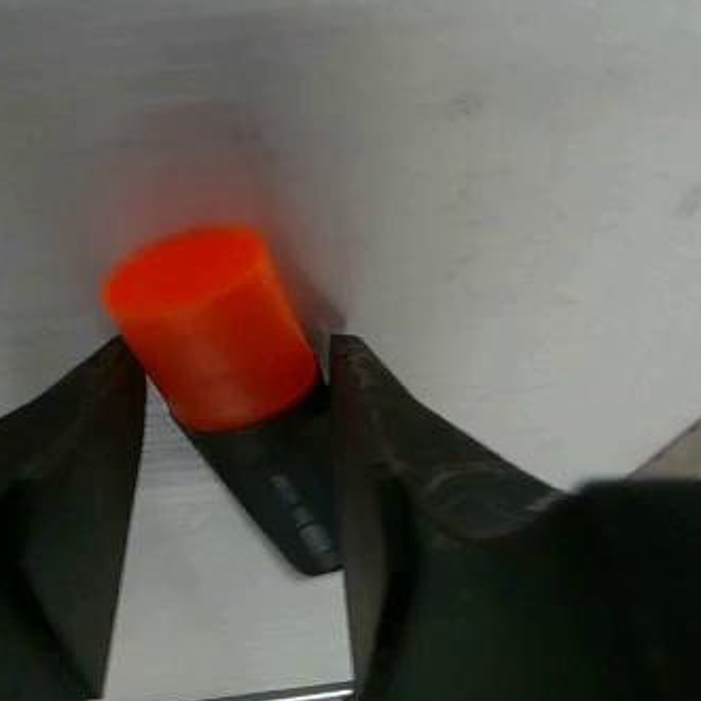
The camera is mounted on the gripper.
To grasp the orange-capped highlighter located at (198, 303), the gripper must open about 2.4 centimeters.
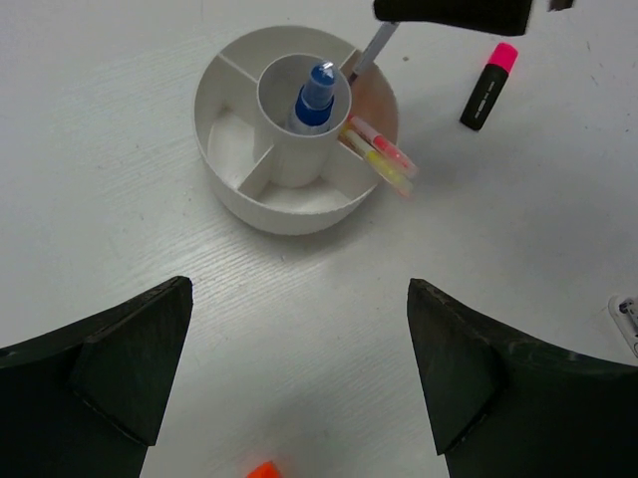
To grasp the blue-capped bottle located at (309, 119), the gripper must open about 2.2 centimeters.
